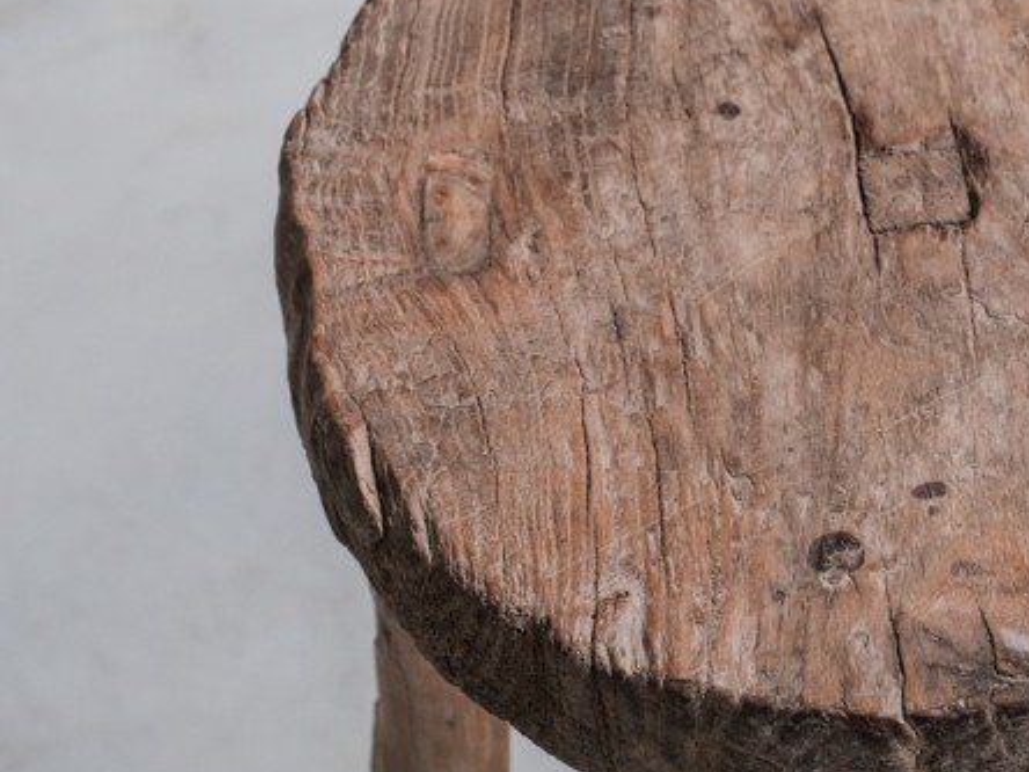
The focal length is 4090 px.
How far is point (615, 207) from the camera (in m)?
1.01
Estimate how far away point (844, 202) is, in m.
1.01
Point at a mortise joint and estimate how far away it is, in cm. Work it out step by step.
Pixel: (918, 181)
Edge pixels: (863, 191), (981, 165)
Apparent size = sqrt((981 - 863)^2 + (191 - 165)^2) = 121 px
Actual size: about 3.0 cm
Distance from the camera = focal length * actual size / apparent size = 4090 * 3.0 / 121 = 101.4 cm
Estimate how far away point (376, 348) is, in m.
0.97
